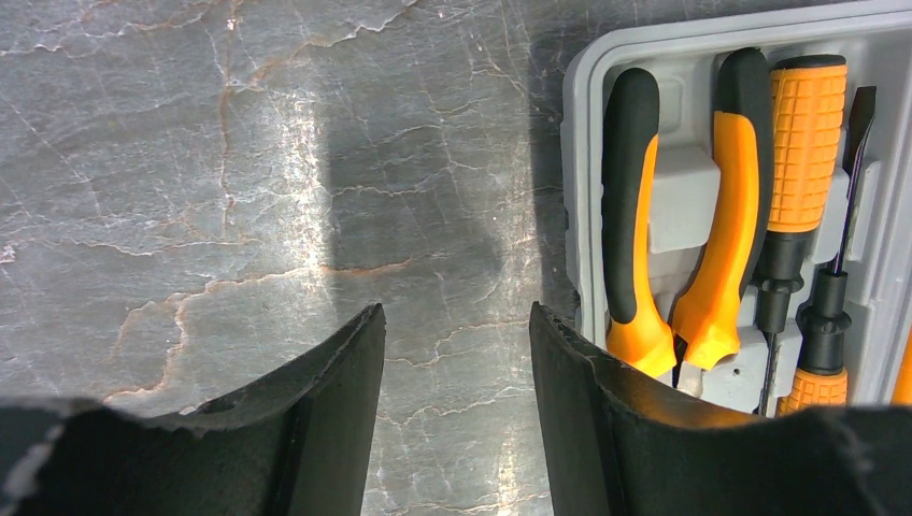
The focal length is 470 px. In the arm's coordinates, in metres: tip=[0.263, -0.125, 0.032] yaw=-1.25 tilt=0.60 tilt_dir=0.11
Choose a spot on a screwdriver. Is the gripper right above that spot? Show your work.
Screwdriver: pixel (806, 129)
Going straight down, the gripper lands at: (448, 291)
Error right in the image ≈ 0.111 m
Error up in the image ≈ 0.058 m
Image right, in the arm's axes = (cos(yaw), sin(yaw)) = (cos(-1.25), sin(-1.25)) = (0.315, -0.949)
Image up, in the arm's axes = (-sin(yaw), cos(yaw)) = (0.949, 0.315)
Move = error right * image right + error up * image up = 0.111 * (0.315, -0.949) + 0.058 * (0.949, 0.315) = (0.090, -0.087) m
Goal = tip + move = (0.263, -0.125) + (0.090, -0.087) = (0.353, -0.212) m
Length of the move = sqrt(0.090^2 + (-0.087)^2) = 0.125 m
Lined up (within 0.02 m)? 0.125 >= 0.02, so no
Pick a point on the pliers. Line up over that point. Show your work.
Pliers: pixel (629, 214)
Going straight down, the gripper lands at: (448, 291)
Error right in the image ≈ 0.054 m
Error up in the image ≈ 0.033 m
Image right, in the arm's axes = (cos(yaw), sin(yaw)) = (cos(-1.25), sin(-1.25)) = (0.315, -0.949)
Image up, in the arm's axes = (-sin(yaw), cos(yaw)) = (0.949, 0.315)
Move = error right * image right + error up * image up = 0.054 * (0.315, -0.949) + 0.033 * (0.949, 0.315) = (0.048, -0.041) m
Goal = tip + move = (0.263, -0.125) + (0.048, -0.041) = (0.311, -0.166) m
Length of the move = sqrt(0.048^2 + (-0.041)^2) = 0.063 m
Lined up to begin with (within 0.02 m)? 0.063 >= 0.02, so no
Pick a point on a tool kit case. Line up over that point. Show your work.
Tool kit case: pixel (581, 161)
Going straight down, the gripper lands at: (448, 291)
Error right in the image ≈ 0.038 m
Error up in the image ≈ 0.048 m
Image right, in the arm's axes = (cos(yaw), sin(yaw)) = (cos(-1.25), sin(-1.25)) = (0.315, -0.949)
Image up, in the arm's axes = (-sin(yaw), cos(yaw)) = (0.949, 0.315)
Move = error right * image right + error up * image up = 0.038 * (0.315, -0.949) + 0.048 * (0.949, 0.315) = (0.058, -0.021) m
Goal = tip + move = (0.263, -0.125) + (0.058, -0.021) = (0.321, -0.146) m
Length of the move = sqrt(0.058^2 + (-0.021)^2) = 0.062 m
Lined up to begin with (within 0.02 m)? 0.062 >= 0.02, so no
